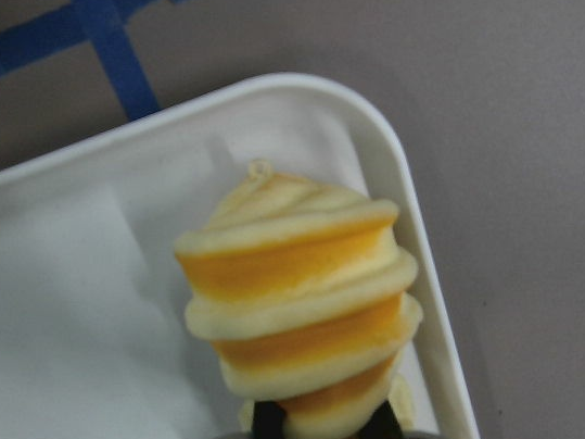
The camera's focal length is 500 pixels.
Out of the point at (x=160, y=199) and the point at (x=356, y=308), closest to the camera is the point at (x=356, y=308).
The range from the camera to the point at (x=137, y=163) is 14.5 cm.
The z-distance from the camera to the point at (x=255, y=274) is 12.1 cm.
The estimated depth of the point at (x=291, y=415) from the camera is 12.8 cm.
